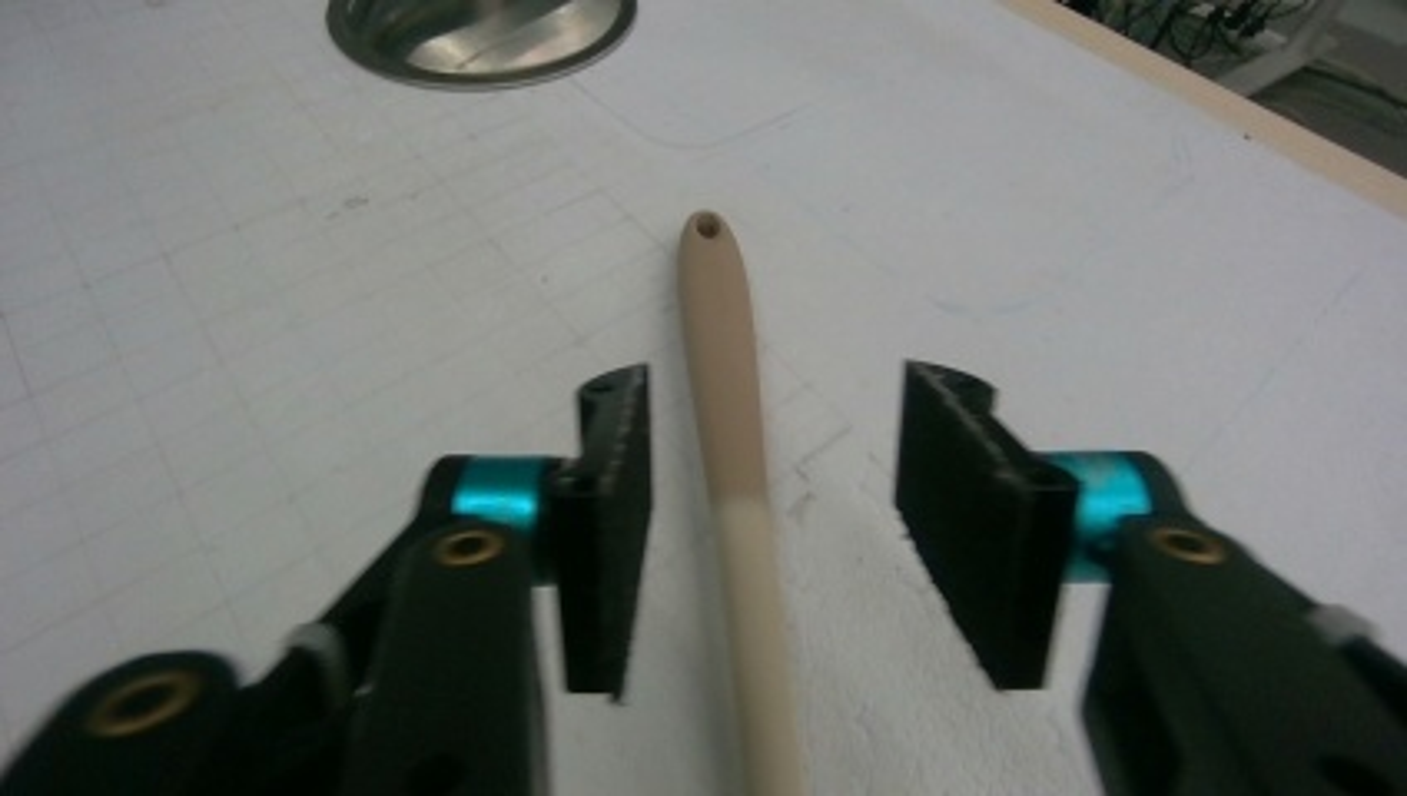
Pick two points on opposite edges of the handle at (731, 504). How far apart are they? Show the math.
Physical size ≈ 1.6 cm
Opposite edges: (710, 507), (766, 500)
Size in pixels = √((766 − 710)² + (507 − 500)²) = 56 px
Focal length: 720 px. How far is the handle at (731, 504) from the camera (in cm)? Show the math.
Depth = focal length × physical size / size in pixels = 720 × 1.6 / 56 = 20.6 cm
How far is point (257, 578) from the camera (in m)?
0.19
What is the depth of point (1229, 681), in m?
0.05
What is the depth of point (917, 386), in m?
0.10
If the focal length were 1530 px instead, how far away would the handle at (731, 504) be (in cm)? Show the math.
Depth = focal length × physical size / size in pixels = 1530 × 1.6 / 56 = 43.7 cm
